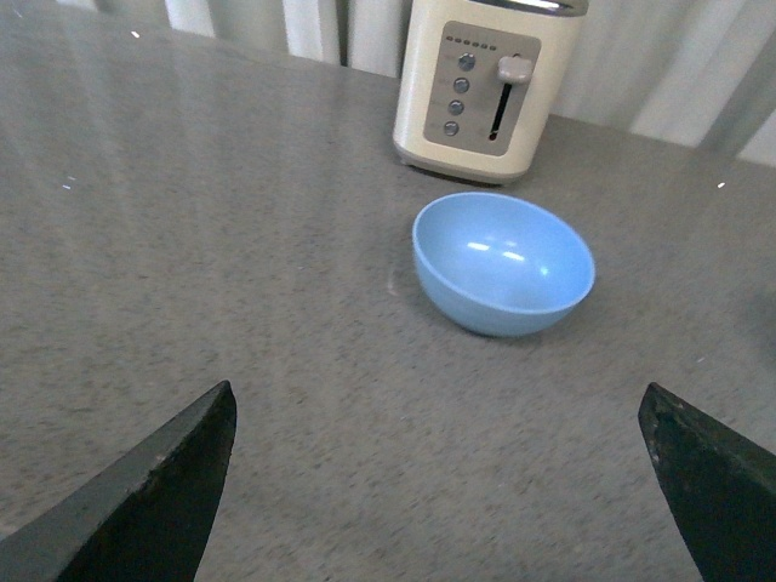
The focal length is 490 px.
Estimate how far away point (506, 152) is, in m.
0.475
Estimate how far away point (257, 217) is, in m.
0.434
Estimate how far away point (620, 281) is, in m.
0.432
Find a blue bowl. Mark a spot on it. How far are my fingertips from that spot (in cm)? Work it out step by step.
Where the fingertips would meet: pixel (429, 400), depth ≈ 10.2 cm
Blue bowl: pixel (502, 266), depth ≈ 40.7 cm
Ahead = object depth - fingertip depth = 40.7 - 10.2 = 30.5 cm
Right of the fingertips ≈ 8.8 cm
Down from the fingertips ≈ -4.8 cm
Straight-line distance = sqrt(ahead^2 + right^2 + down^2) = sqrt(30.5^2 + 8.8^2 + (-4.8)^2) = 32.1 cm
